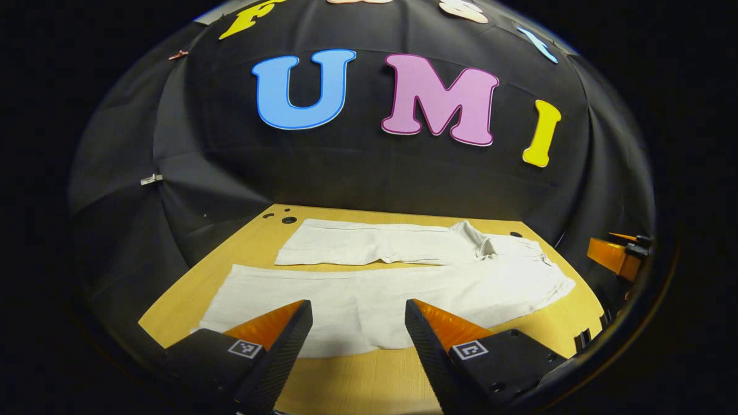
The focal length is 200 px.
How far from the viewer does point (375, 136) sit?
50.3 centimetres

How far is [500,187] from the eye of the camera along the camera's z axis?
0.550 metres

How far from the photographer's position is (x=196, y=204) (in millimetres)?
496

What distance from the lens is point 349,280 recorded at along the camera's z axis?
0.340 metres

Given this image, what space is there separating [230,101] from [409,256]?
0.722 meters

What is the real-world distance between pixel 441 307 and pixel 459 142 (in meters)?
0.481

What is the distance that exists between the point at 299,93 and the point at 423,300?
618 millimetres

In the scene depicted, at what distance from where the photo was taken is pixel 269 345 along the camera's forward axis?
0.065 m

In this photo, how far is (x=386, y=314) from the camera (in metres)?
0.270

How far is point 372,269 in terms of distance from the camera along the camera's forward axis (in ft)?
1.239

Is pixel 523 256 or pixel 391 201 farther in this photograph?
pixel 391 201

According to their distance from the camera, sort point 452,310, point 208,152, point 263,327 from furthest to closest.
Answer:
point 208,152 → point 452,310 → point 263,327

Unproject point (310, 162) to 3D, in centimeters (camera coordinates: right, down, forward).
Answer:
(-16.9, -15.0, 54.2)

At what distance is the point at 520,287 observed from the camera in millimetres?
305

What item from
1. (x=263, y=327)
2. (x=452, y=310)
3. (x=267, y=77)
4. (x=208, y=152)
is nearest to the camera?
(x=263, y=327)

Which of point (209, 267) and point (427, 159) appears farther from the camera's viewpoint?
point (427, 159)

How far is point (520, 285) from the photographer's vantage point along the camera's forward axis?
1.018 feet

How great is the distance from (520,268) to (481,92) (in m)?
0.559

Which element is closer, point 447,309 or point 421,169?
point 447,309

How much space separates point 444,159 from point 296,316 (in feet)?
1.831

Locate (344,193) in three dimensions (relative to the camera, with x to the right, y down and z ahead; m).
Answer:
(-0.075, -0.047, 0.597)

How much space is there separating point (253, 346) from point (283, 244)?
15.72 inches

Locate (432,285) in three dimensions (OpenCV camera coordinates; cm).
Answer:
(12.2, 16.7, 33.3)
